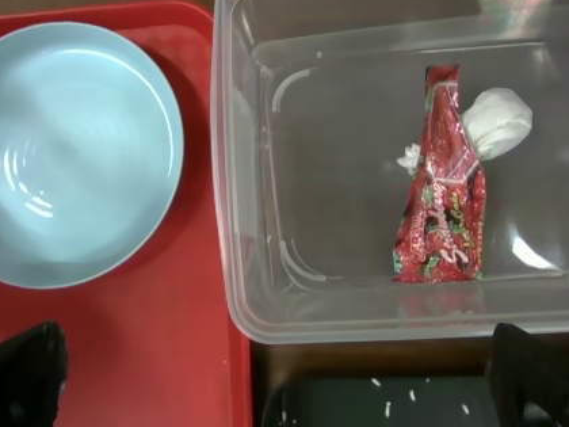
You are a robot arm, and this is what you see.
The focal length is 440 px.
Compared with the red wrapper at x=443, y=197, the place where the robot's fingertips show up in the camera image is lower.
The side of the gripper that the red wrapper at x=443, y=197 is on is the right.
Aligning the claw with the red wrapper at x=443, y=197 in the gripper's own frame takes 0.100 metres to the right and 0.048 metres down.
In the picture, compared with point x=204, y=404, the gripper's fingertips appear higher.
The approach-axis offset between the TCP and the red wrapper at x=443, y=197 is 0.166 metres.
